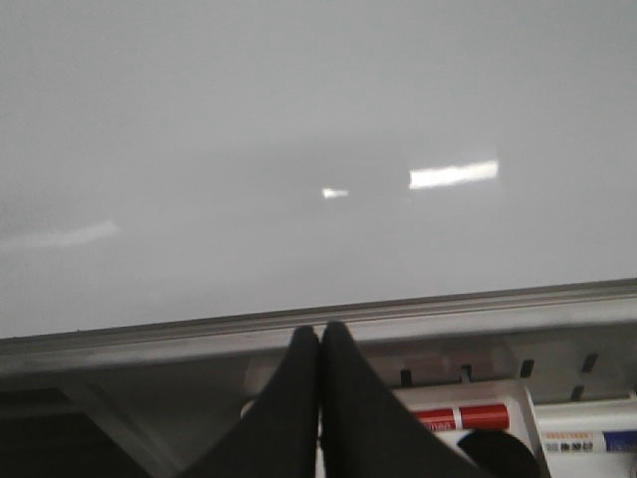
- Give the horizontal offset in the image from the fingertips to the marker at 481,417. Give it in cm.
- Right by 11.0 cm
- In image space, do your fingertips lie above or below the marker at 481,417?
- Above
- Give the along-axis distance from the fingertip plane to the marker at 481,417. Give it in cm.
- 16.7 cm
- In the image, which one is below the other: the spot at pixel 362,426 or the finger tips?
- The spot at pixel 362,426
